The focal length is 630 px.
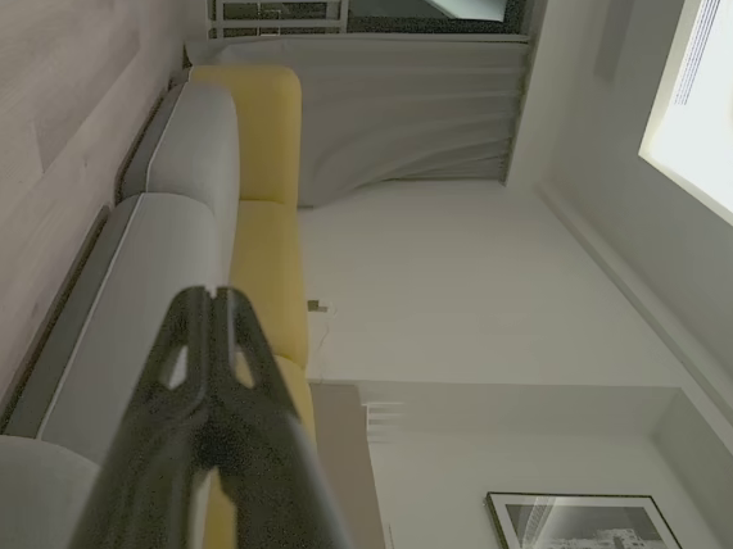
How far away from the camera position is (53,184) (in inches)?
51.70

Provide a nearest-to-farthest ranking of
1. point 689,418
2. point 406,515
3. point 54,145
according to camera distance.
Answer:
point 54,145 < point 406,515 < point 689,418

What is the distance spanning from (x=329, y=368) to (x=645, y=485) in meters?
1.342

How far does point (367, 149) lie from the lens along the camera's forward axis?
3.965 metres

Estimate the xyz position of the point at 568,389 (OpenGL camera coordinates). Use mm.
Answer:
(801, -464, -2835)

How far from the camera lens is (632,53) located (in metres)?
3.864

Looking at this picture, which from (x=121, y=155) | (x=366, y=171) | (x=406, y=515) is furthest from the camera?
(x=366, y=171)

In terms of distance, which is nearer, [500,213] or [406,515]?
[406,515]

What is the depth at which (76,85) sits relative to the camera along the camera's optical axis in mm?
1448

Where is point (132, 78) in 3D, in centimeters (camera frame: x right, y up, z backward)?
(-82.3, 70.1, -207.9)

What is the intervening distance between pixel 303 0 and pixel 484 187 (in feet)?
5.691

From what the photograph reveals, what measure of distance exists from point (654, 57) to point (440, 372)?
2231 mm

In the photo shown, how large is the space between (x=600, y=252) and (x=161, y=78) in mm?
2566

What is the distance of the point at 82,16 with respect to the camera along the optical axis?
4.906 feet

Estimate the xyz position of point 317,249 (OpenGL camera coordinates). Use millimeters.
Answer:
(-273, 141, -3453)

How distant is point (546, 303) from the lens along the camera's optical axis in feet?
10.916

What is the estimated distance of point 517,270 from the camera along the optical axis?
3573 mm

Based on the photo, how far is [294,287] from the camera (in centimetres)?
255.5

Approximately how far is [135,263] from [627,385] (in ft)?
7.236

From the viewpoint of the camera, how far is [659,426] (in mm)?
3015

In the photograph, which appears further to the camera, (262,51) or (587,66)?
(587,66)

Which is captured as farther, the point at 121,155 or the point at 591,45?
the point at 591,45

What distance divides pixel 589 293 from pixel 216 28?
2.603 meters
